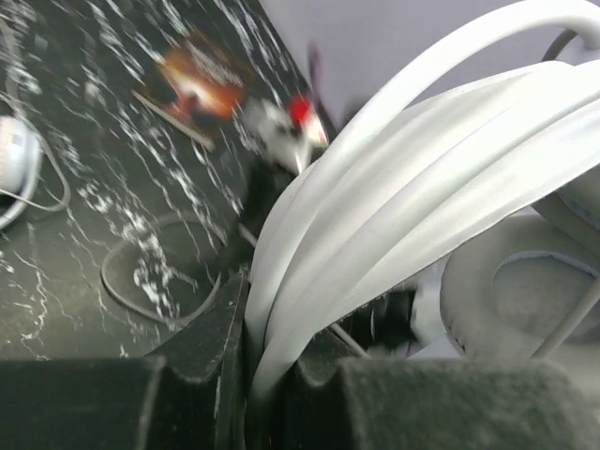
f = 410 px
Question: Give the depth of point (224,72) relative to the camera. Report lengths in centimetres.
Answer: Measured from the camera, point (224,72) is 74.1cm away.

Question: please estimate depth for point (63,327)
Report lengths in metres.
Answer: The range from the camera to point (63,327) is 0.454m.

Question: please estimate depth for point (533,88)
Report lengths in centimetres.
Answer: In this image, the depth of point (533,88) is roughly 9.0cm.

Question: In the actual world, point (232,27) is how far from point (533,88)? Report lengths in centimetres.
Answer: The estimated distance from point (533,88) to point (232,27) is 83.2cm.

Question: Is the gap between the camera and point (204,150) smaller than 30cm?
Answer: no

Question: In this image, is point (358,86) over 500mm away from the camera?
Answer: yes

